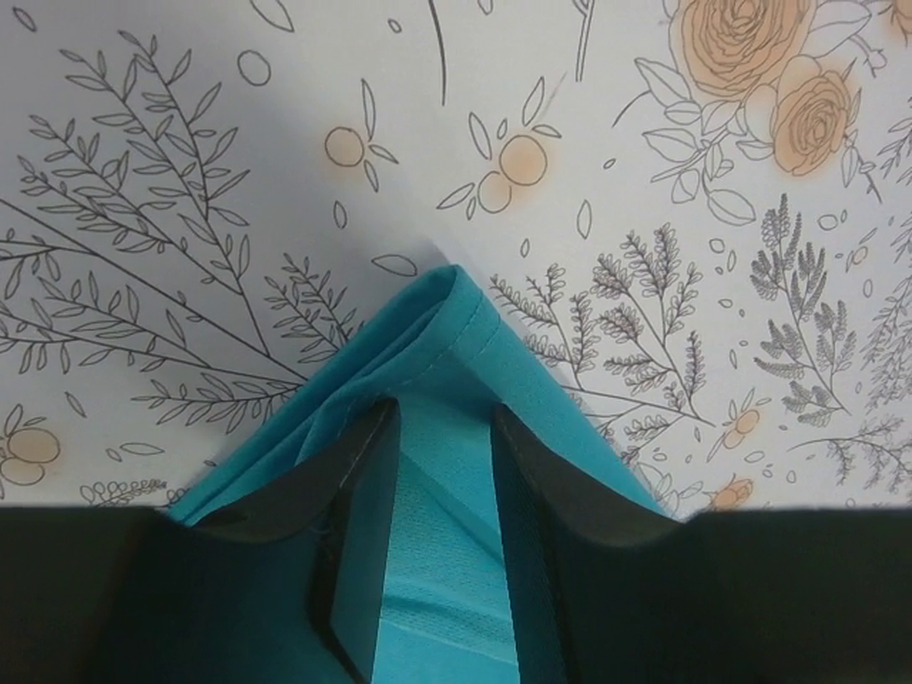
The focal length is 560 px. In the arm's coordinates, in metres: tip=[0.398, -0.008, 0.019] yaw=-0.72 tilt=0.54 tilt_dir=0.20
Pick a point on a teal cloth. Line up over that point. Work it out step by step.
Teal cloth: pixel (438, 349)
Going straight down, the gripper lands at: (434, 407)
Error right in the picture ≈ 0.001 m
Error up in the picture ≈ 0.019 m
Picture right, in the arm's axes = (cos(yaw), sin(yaw)) = (cos(-0.72), sin(-0.72)) = (0.752, -0.659)
Picture up, in the arm's axes = (-sin(yaw), cos(yaw)) = (0.659, 0.752)
Move = error right * picture right + error up * picture up = 0.001 * (0.752, -0.659) + 0.019 * (0.659, 0.752) = (0.013, 0.014) m
New position = tip + move = (0.398, -0.008) + (0.013, 0.014) = (0.411, 0.006) m
Distance to move = sqrt(0.013^2 + 0.014^2) = 0.019 m
Lined up before the move (within 0.02 m)? 0.019 < 0.02, so yes
